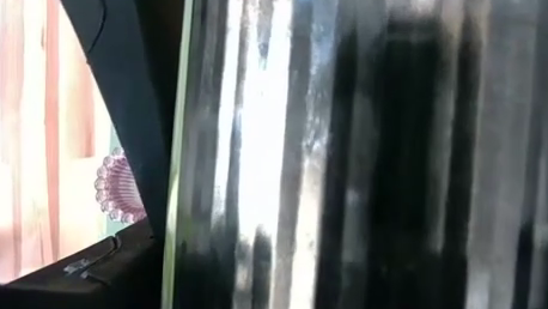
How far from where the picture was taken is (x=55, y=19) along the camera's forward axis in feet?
1.721

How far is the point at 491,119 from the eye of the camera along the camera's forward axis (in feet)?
0.176

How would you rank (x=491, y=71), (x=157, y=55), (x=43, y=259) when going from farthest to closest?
(x=43, y=259) > (x=157, y=55) > (x=491, y=71)

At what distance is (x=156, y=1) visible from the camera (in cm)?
7.6

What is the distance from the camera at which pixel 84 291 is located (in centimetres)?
5.8

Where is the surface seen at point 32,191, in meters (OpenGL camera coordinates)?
(-0.270, -0.041, -0.471)

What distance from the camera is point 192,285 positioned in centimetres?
6.7

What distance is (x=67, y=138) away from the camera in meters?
0.479

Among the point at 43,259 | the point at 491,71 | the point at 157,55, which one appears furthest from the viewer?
the point at 43,259

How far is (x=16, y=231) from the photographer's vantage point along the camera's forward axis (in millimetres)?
463

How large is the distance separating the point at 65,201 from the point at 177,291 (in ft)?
1.471

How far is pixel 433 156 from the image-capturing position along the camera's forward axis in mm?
56

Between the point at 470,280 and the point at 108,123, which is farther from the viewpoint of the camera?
the point at 108,123

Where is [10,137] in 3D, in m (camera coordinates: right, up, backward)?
(-0.308, 0.021, -0.492)

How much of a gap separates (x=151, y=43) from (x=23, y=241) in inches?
18.61

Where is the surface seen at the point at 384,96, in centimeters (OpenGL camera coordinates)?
(1.6, 0.9, -5.6)

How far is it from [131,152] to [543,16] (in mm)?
76

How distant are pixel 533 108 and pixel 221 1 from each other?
0.168 ft

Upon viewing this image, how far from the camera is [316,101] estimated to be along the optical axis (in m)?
0.058

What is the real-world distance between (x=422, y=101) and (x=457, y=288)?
1.13 inches

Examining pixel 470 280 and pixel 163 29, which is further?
pixel 163 29

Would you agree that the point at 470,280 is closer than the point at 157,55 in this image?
Yes

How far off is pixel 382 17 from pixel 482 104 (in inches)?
0.77
